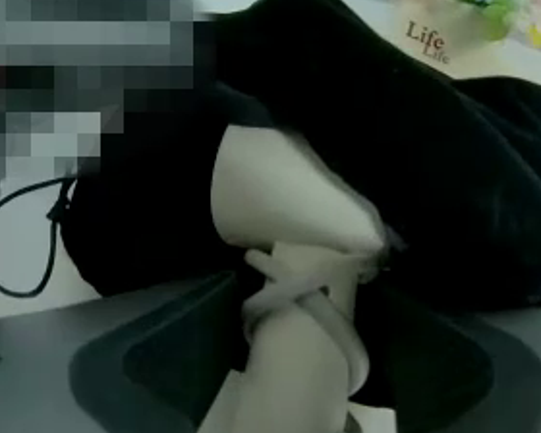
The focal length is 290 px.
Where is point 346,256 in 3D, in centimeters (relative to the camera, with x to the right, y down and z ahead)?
(2.3, 1.3, 8.9)

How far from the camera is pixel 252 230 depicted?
96 millimetres

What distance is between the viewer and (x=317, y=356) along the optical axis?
0.090 meters

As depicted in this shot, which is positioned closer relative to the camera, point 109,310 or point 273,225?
point 109,310

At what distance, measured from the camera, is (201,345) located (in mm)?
84

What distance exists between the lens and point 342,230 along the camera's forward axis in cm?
8.6

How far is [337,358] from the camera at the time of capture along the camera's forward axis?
92 millimetres

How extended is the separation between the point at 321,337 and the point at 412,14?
272 mm

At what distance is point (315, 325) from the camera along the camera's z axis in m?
0.090

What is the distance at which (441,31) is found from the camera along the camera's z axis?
0.193 meters

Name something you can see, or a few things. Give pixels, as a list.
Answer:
- bag (478, 140)
- cream hair dryer (288, 207)

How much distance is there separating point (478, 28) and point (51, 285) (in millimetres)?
374

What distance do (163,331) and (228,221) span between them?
0.041 m

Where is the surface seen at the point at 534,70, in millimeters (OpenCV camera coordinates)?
(328, -160, 241)

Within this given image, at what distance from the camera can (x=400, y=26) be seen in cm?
22.1

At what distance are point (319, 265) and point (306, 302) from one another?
12 mm

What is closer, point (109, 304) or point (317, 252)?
point (109, 304)
